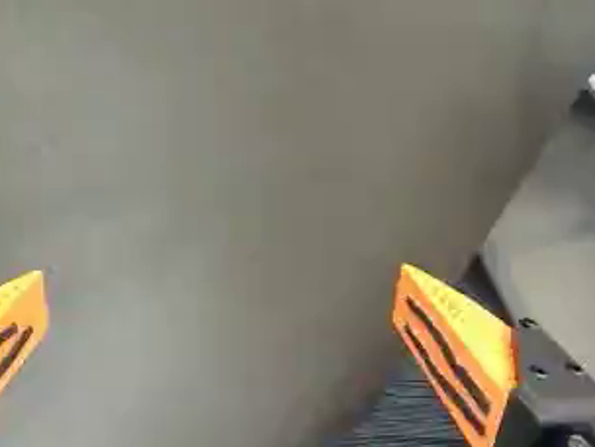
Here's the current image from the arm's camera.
Prompt: For this image, determine the depth of pixel (x=69, y=24).
Response: 6.6 in

Prompt: Which is nearest the camera out of pixel (x=108, y=26) and pixel (x=327, y=240)?
Response: pixel (x=108, y=26)

Prompt: Compute the depth of pixel (x=194, y=67) in camera coordinates.
Response: 8.6 in

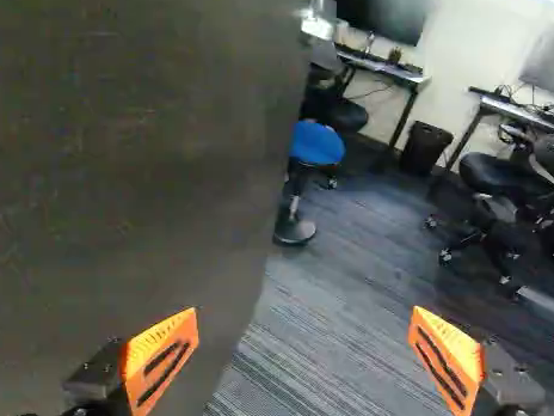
Prompt: For this image, determine the depth of the blue stool at (x=315, y=144).
Response: 50.5 in

Prompt: Which is nearest the camera out of the bin at (x=426, y=148) and the office chair at (x=510, y=178)?
Response: the office chair

Prompt: Compute the depth of pixel (x=362, y=156) in camera coordinates.
Response: 109.6 in

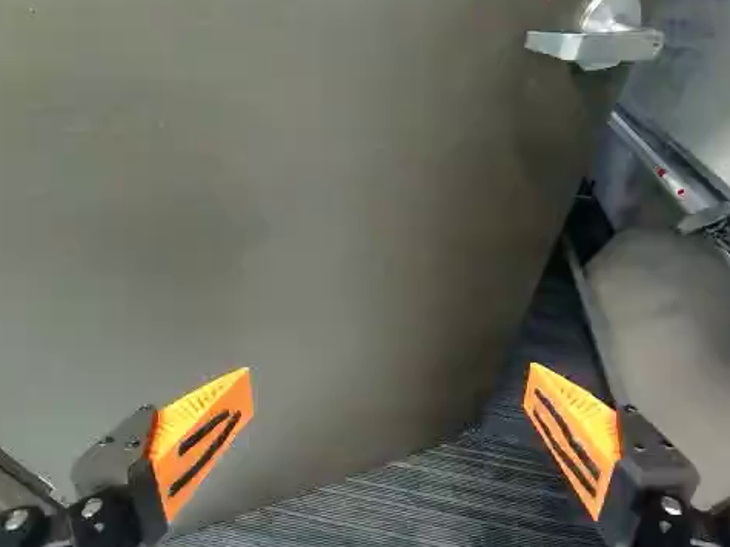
Prompt: For this image, determine the depth of the dark ribbed floor at (x=418, y=538).
Response: 34.3 in

Prompt: Which is nearest the camera out of the door panel at (x=232, y=168) and pixel (x=661, y=23)?
Response: the door panel at (x=232, y=168)

Prompt: Compute the depth of pixel (x=618, y=211) in camera coordinates.
Response: 69.3 in

